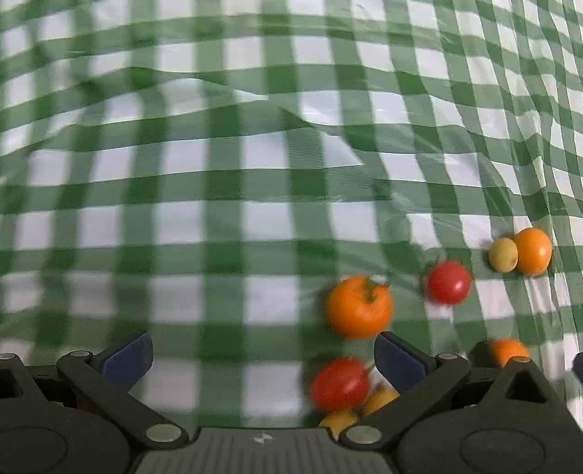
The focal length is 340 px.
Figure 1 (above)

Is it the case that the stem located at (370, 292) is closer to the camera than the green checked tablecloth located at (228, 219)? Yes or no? Yes
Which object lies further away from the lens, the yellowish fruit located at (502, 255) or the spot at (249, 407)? My answer is the yellowish fruit located at (502, 255).
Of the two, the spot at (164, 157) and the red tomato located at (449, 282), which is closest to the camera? That would be the red tomato located at (449, 282).
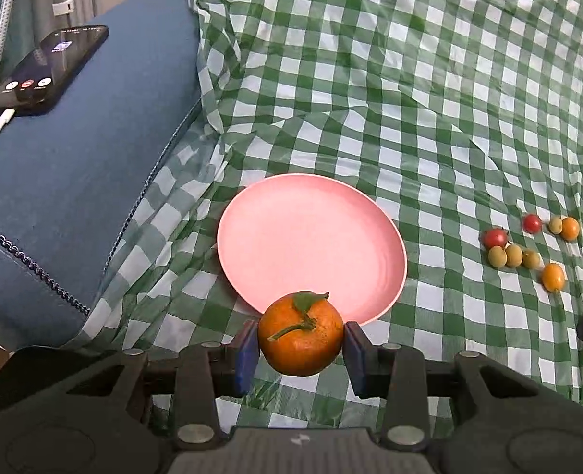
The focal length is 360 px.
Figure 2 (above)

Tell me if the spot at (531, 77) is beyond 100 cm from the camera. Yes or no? No
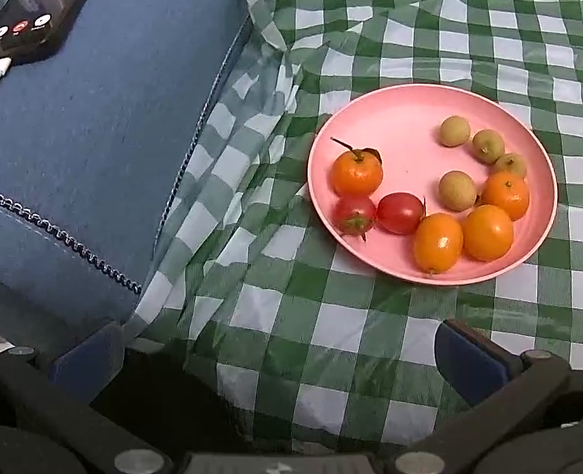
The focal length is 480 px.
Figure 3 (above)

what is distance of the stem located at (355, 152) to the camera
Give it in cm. Roughly 35.6 cm.
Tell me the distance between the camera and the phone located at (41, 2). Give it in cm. Maybe 29.4 cm.
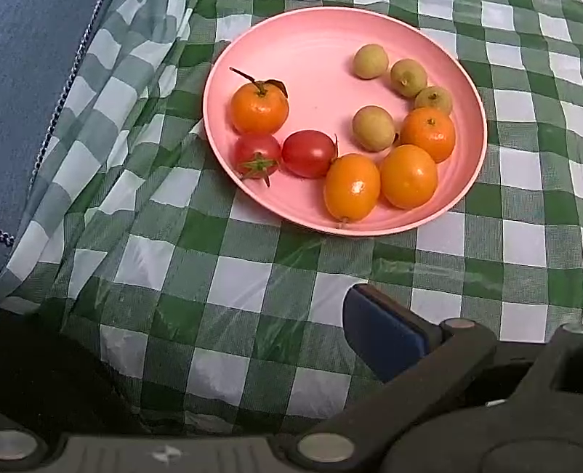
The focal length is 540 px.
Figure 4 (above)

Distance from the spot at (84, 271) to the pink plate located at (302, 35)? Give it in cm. Roughly 24.1 cm in a straight line.
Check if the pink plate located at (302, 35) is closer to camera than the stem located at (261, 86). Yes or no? No
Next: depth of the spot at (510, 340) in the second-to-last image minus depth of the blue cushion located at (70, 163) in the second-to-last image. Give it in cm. Around 4.4 cm, I think.
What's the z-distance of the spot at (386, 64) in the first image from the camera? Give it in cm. Its depth is about 28.2 cm.
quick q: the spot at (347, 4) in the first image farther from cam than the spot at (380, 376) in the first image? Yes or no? Yes
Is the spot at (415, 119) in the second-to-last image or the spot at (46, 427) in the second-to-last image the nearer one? The spot at (46, 427) in the second-to-last image is closest.
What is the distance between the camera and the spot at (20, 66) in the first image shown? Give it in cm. 23.3 cm or so.
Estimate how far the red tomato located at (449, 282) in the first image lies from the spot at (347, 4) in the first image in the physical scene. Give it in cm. Roughly 26.5 cm in a straight line.
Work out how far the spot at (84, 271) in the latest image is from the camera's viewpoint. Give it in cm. 29.9 cm.
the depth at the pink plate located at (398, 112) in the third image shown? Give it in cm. That's 40.6 cm.
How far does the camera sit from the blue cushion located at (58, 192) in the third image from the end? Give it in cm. The depth is 22.0 cm.
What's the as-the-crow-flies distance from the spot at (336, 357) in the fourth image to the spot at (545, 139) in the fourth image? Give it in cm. Approximately 22.9 cm.
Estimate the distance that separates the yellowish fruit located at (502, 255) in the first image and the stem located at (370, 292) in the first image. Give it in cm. Just about 12.7 cm.
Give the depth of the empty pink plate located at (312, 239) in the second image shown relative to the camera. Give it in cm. It's about 38.8 cm away.
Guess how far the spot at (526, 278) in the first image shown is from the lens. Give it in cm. Roughly 23.8 cm from the viewpoint.
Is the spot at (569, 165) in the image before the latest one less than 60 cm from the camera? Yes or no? Yes
